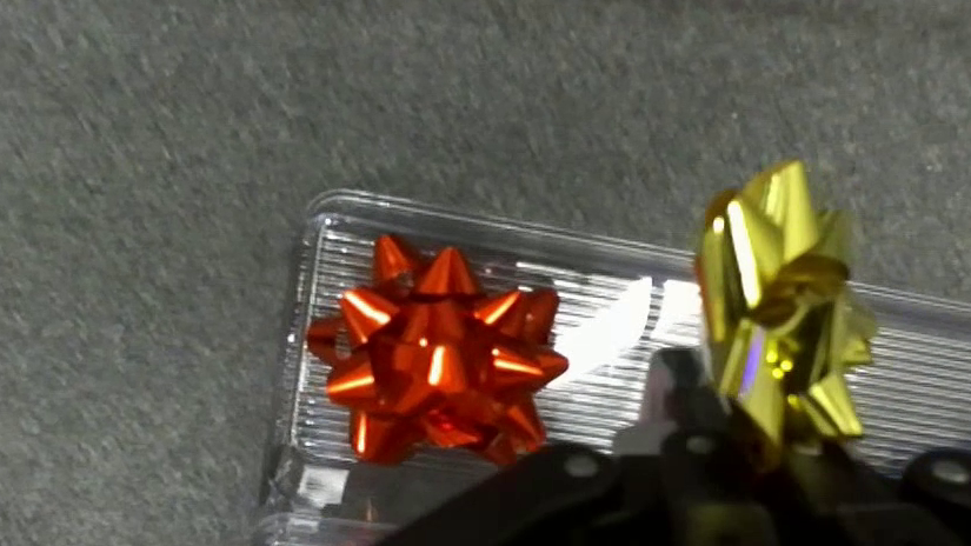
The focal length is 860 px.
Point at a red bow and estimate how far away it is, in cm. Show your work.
Location: (437, 361)
Edges: (307, 336), (552, 380)
Apparent size = sqrt((552 - 307)^2 + (380 - 336)^2) = 249 px
True size: about 6.7 cm
Depth = focal length * true size / apparent size = 860 * 6.7 / 249 = 23.1 cm
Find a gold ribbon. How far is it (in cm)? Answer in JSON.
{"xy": [783, 288], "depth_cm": 13.4}
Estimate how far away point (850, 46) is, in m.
0.249
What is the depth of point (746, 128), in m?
0.251
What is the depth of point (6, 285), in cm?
23.8
